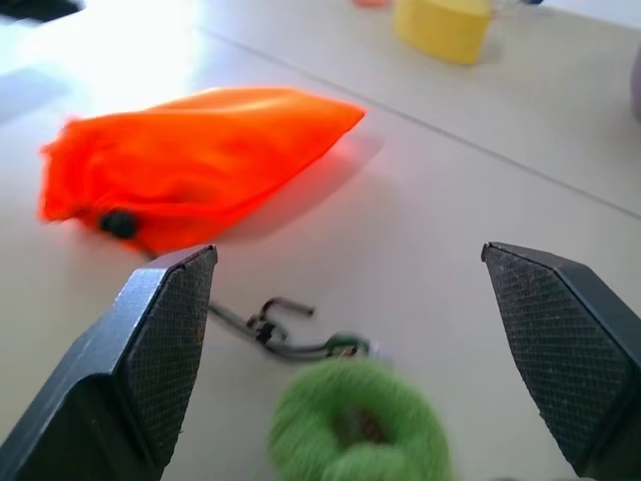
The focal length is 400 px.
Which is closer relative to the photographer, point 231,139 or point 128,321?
point 128,321

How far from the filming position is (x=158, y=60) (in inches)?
15.13

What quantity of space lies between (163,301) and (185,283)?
11mm

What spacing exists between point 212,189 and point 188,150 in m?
0.028

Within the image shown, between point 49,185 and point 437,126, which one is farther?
point 437,126

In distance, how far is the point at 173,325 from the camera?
0.074 metres

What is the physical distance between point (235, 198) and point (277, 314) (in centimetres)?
7.2

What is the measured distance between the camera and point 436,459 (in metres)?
0.136

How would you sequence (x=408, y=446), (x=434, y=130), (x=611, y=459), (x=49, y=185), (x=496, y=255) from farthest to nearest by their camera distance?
(x=434, y=130) > (x=49, y=185) > (x=408, y=446) > (x=496, y=255) > (x=611, y=459)

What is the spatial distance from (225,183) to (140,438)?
17.9 cm

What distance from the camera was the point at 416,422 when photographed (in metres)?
0.141

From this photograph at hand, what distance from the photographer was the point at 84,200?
0.687 ft

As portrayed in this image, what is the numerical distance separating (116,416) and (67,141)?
20.1cm

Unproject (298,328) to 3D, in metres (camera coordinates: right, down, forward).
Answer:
(-0.008, 0.043, 0.194)

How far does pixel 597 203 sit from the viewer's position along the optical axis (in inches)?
11.49

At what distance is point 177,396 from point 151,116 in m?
0.199

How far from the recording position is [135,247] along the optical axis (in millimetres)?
226

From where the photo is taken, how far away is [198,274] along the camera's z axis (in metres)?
0.090

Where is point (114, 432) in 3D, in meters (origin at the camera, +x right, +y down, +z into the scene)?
(-0.031, 0.029, 0.059)

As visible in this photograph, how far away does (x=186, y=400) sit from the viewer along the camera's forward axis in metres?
0.078

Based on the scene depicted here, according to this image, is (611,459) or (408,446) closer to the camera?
(611,459)

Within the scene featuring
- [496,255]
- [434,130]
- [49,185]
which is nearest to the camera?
[496,255]

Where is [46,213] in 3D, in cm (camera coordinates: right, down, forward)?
(-14.4, -1.4, 20.9)
